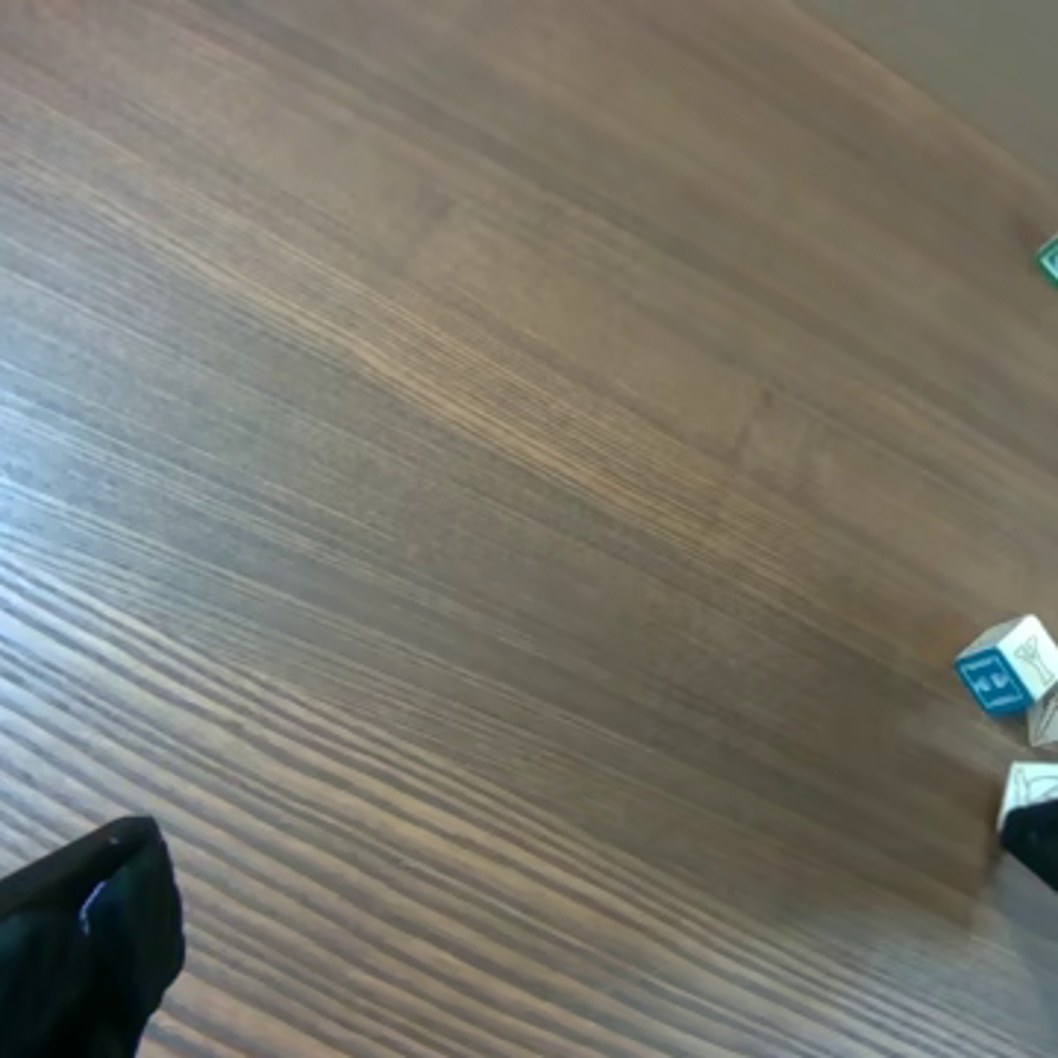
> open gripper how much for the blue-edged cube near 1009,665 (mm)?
40 millimetres
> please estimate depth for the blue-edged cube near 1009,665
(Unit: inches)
16 inches
